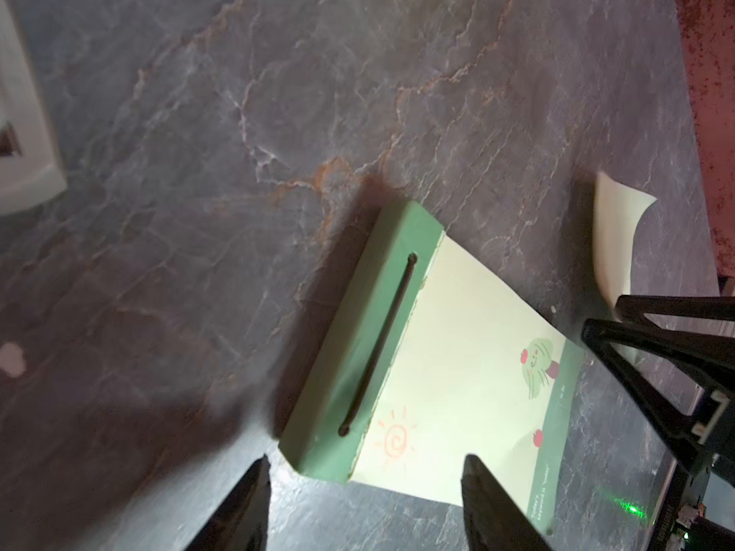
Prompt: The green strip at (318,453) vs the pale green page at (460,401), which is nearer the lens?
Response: Should be the green strip.

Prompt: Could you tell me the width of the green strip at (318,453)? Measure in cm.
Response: Best guess: 2.4 cm.

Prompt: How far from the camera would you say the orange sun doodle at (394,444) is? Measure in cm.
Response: 12.3 cm or so.

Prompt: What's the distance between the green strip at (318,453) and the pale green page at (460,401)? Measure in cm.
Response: Around 6.5 cm.

